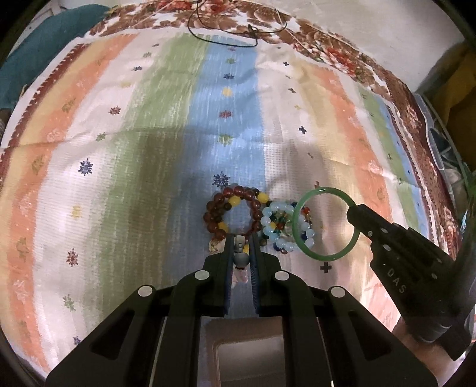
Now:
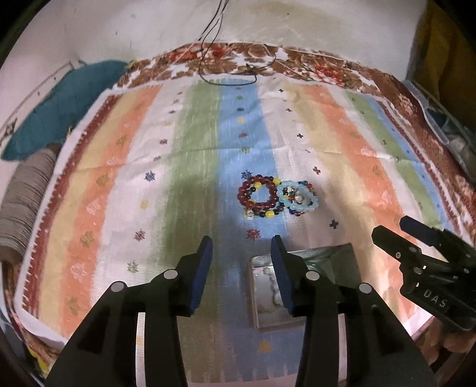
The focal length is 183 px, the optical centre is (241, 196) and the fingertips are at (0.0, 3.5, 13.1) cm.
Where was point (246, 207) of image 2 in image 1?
[214, 236]
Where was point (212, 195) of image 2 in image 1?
[166, 209]
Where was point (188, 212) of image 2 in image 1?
[130, 234]
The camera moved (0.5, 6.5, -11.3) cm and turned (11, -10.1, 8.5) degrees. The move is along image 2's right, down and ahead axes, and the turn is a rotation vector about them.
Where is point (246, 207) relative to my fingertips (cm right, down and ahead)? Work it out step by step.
Match in image 1: (214, 236)
Lens distortion: small
With the camera's turn undone = (214, 236) rotated by (-11, 10.1, -8.5) degrees = (255, 276)
Shift in y = 276 - 207 = 69 px
Pixels from centre = 276 - 196 = 80 px
Depth = (focal length * move down - pixels from centre * move ahead) / shift = (183 * 6.5 - 80 * (-11.3)) / 69 = (1189.5 - (-904)) / 69 = 2093.5 / 69 = 30.3 cm
Right of the camera = (x - centre x) * depth / focal length = (246 - 241) * 30.3 / 183 = 0.8 cm
Down from the camera = (y - centre y) * depth / focal length = (207 - 196) * 30.3 / 183 = 1.8 cm
From the fingertips = (right, down, depth) - fingertips = (0.8, 1.8, 30.3) - (0.0, 3.5, 13.1) = (0.8, -1.7, 17.2) cm
If I closed now, would that point be between the fingertips? no
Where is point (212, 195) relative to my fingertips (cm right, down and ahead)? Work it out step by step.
Match in image 1: (166, 209)
Lens distortion: small
With the camera's turn undone = (166, 209) rotated by (-11, 10.1, -8.5) degrees = (205, 252)
Shift in y = 252 - 195 = 57 px
Pixels from centre = 252 - 196 = 56 px
Depth = (focal length * move down - pixels from centre * move ahead) / shift = (183 * 6.5 - 56 * (-11.3)) / 57 = (1189.5 - (-632.8)) / 57 = 1822.3 / 57 = 32.0 cm
Right of the camera = (x - centre x) * depth / focal length = (212 - 241) * 32.0 / 183 = -5.1 cm
Down from the camera = (y - centre y) * depth / focal length = (195 - 196) * 32.0 / 183 = -0.2 cm
From the fingertips = (right, down, depth) - fingertips = (-5.1, -0.2, 32.0) - (0.0, 3.5, 13.1) = (-5.1, -3.7, 18.9) cm
If I closed now, would that point be between the fingertips? no
